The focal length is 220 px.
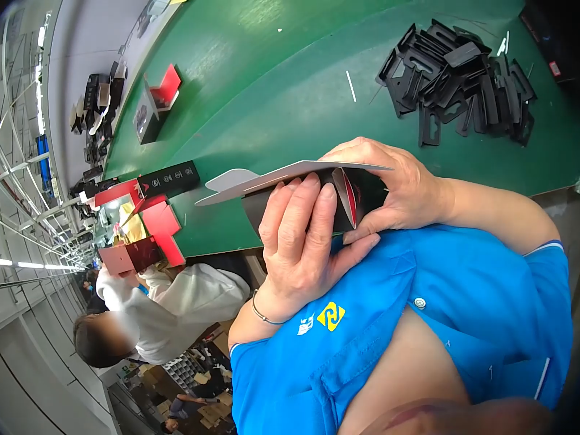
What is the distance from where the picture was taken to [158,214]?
688mm

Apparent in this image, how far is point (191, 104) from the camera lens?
1.481 ft

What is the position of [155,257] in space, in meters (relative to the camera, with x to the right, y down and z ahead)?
(-0.538, 0.156, 0.764)

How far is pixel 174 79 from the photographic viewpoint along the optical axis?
435mm

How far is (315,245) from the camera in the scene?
0.163m

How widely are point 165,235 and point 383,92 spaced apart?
2.548ft

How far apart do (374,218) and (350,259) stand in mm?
42

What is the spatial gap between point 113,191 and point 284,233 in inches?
16.48

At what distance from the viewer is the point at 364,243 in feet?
0.605

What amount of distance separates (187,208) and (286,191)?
519mm

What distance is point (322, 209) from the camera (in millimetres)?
156

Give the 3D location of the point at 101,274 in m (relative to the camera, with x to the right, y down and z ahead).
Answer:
(-0.543, 0.160, 0.454)

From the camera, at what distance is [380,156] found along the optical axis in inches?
5.86

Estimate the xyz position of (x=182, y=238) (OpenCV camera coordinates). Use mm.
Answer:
(-352, 66, 669)

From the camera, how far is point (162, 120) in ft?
1.771

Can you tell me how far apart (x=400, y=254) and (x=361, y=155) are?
0.109 meters

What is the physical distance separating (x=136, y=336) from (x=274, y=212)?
556mm

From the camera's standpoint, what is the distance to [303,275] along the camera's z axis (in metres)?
0.170
